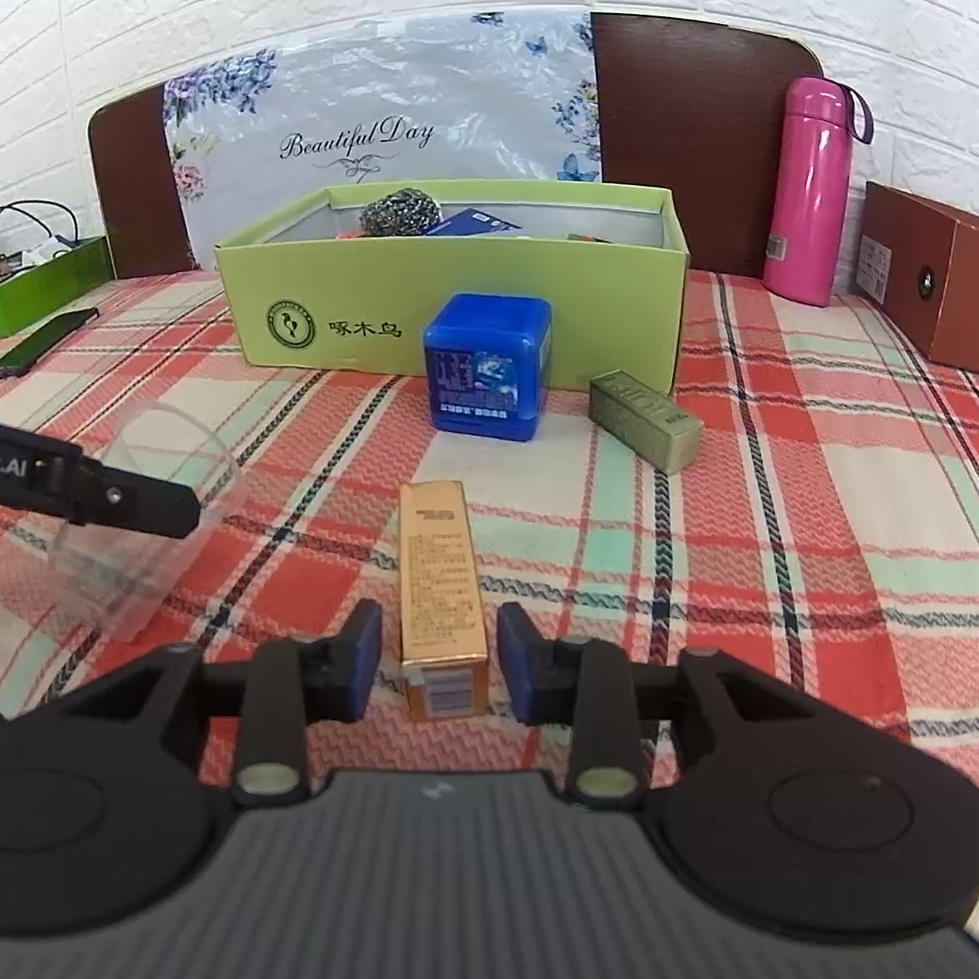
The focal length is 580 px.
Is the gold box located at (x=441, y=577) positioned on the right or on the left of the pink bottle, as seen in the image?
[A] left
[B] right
A

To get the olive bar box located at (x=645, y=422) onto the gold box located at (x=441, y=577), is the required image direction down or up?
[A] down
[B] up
A

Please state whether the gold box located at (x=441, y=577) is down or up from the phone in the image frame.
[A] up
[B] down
B

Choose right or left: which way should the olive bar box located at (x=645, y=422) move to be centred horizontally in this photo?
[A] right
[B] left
B

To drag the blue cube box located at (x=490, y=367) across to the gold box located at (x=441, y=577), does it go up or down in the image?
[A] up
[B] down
B

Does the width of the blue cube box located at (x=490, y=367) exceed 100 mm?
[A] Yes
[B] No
B

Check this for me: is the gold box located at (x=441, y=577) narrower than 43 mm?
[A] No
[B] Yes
B

